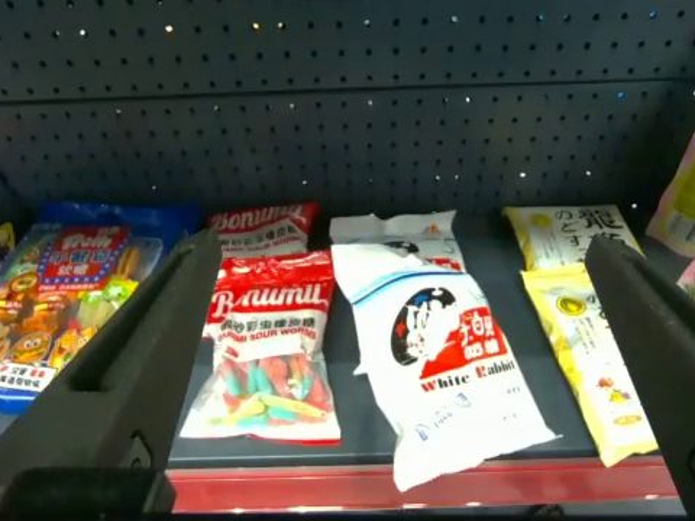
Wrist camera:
Depth to the yellow bag at x=582, y=326, please. Use centimeters. around 37.2cm
Depth to the red candy bag at x=271, y=348, please. Use centimeters. around 36.1cm
Depth to the white bag at x=452, y=355, please. Use centimeters. around 34.0cm
Depth to the spot at pixel x=524, y=51, please. Use centimeters. around 37.1cm
Depth to the spot at pixel x=265, y=177, please. Use centimeters. around 45.9cm
Depth to the spot at pixel x=594, y=183, please. Use centimeters. around 45.9cm
In this picture, how far from the camera is the spot at pixel x=508, y=362? Use centimeters. around 34.1cm
